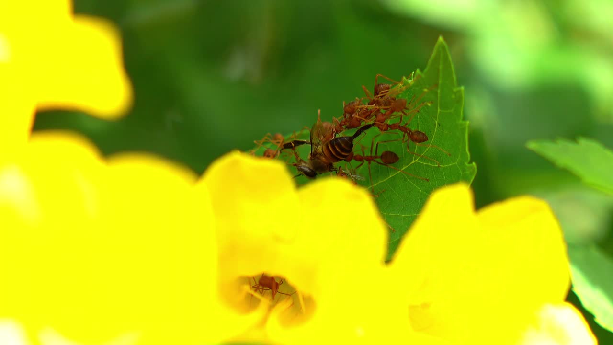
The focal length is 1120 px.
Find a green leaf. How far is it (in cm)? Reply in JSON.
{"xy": [425, 159], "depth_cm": 12.7}
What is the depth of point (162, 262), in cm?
10.3
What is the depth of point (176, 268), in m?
0.103
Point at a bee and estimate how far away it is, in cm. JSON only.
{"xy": [324, 148], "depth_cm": 13.5}
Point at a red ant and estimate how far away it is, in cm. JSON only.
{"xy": [379, 161], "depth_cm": 13.2}
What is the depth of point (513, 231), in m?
0.117
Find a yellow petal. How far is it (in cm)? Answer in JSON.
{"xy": [480, 266], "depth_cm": 11.7}
